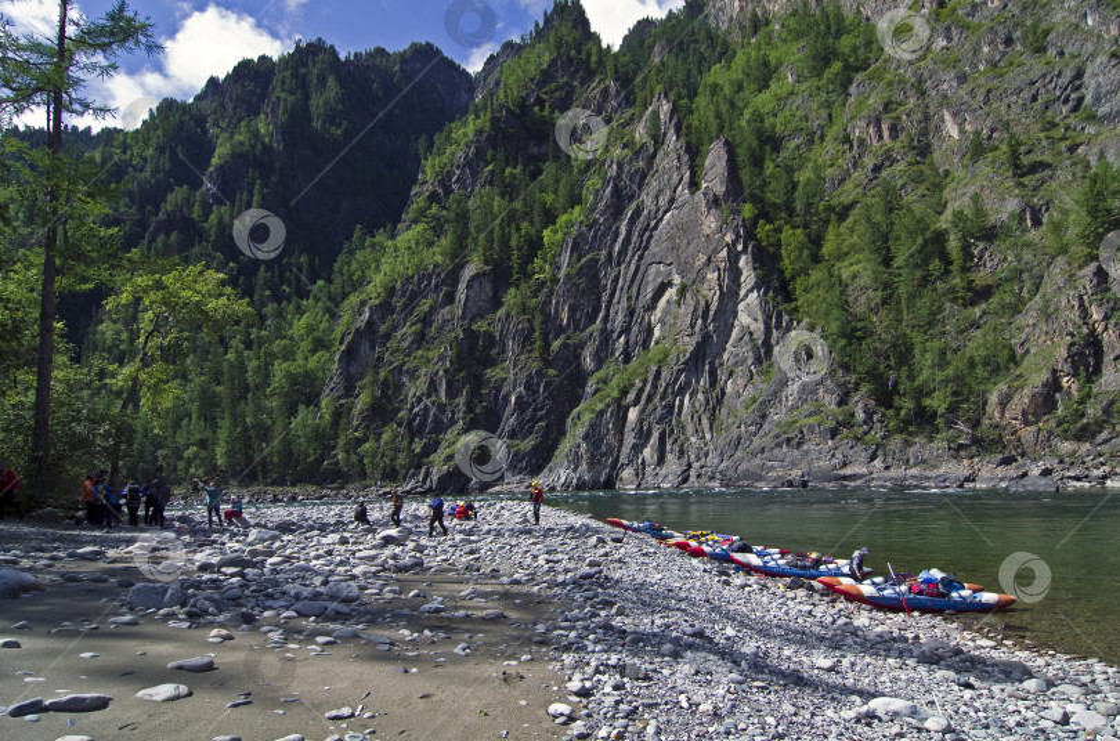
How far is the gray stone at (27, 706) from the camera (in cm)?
525.8
